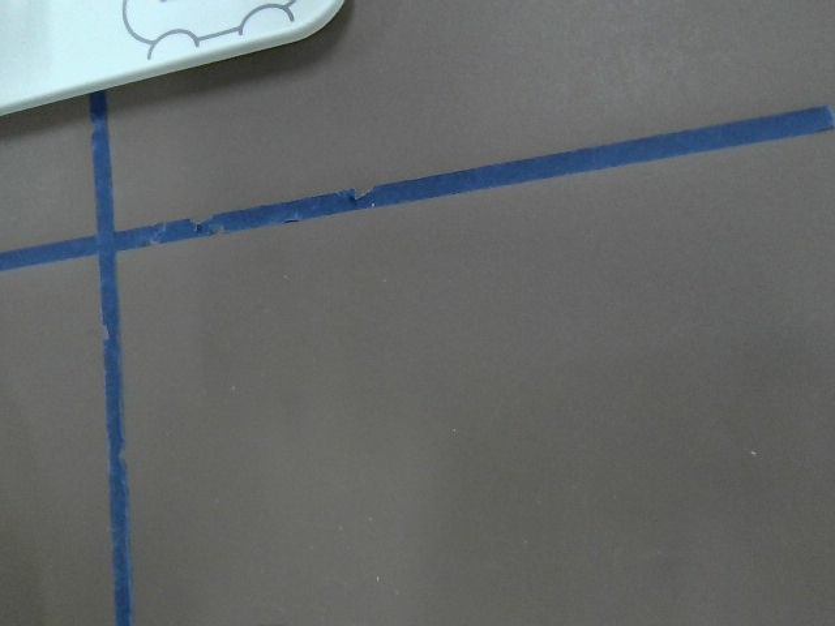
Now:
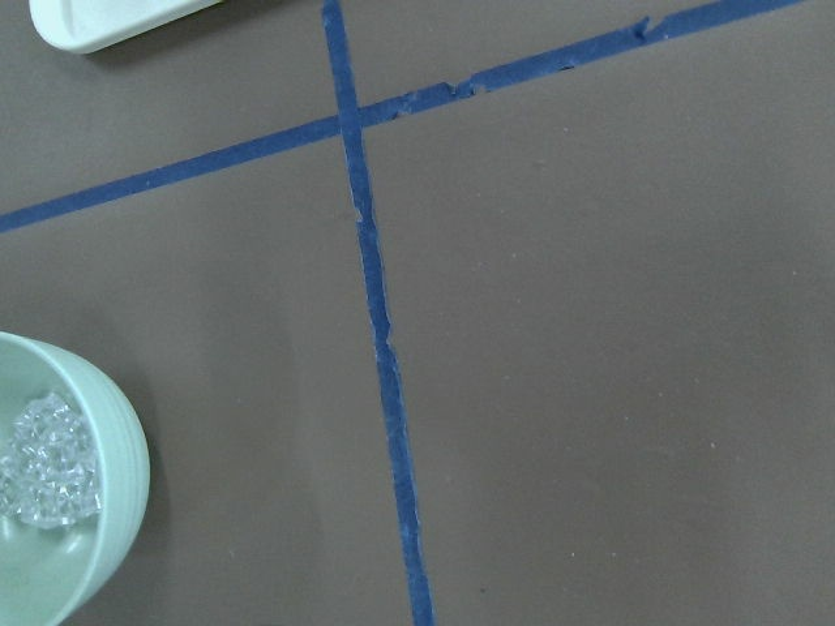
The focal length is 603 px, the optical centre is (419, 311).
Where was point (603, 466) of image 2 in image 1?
[291, 588]
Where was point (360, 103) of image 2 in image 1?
[117, 228]
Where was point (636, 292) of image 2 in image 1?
[331, 431]
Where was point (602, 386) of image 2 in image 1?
[296, 514]
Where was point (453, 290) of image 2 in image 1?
[180, 412]
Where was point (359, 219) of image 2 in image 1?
[106, 337]
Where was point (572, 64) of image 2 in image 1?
[296, 218]
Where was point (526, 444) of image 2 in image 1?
[229, 562]
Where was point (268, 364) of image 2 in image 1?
[13, 466]
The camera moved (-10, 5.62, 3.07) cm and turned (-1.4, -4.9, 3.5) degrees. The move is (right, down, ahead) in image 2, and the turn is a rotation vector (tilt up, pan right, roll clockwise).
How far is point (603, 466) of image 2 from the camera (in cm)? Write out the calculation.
In image 1: (291, 588)
Lens distortion: small
With the camera's turn undone = (291, 588) rotated by (1.4, 4.9, -3.5) degrees = (361, 572)
Disparity in x = 361 - 603 = -242 px
Pixels from centre = 361 - 419 = -58 px
Depth = (focal length * move right - pixels from centre * move ahead) / disparity = (603 * (-10) - (-58) * 3.07) / (-242) = (-6030 - (-178.06)) / (-242) = -5851.94 / (-242) = 24.2 cm
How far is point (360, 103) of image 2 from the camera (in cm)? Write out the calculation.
In image 1: (117, 228)
Lens distortion: small
With the camera's turn undone = (117, 228) rotated by (1.4, 4.9, -3.5) degrees = (173, 233)
Disparity in x = 173 - 360 = -187 px
Pixels from centre = 173 - 419 = -246 px
Depth = (focal length * move right - pixels from centre * move ahead) / disparity = (603 * (-10) - (-246) * 3.07) / (-187) = (-6030 - (-755.22)) / (-187) = -5274.78 / (-187) = 28.2 cm
